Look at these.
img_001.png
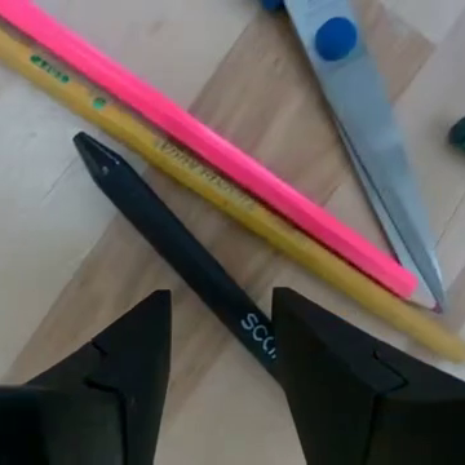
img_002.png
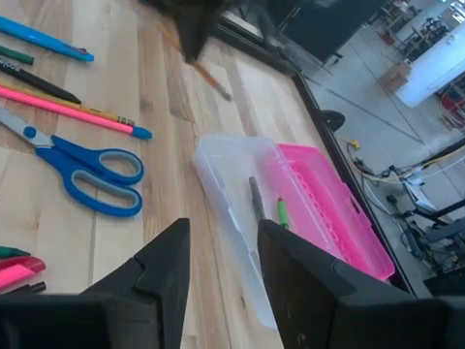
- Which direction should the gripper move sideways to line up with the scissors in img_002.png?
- left
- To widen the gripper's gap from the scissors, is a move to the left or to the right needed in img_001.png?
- left
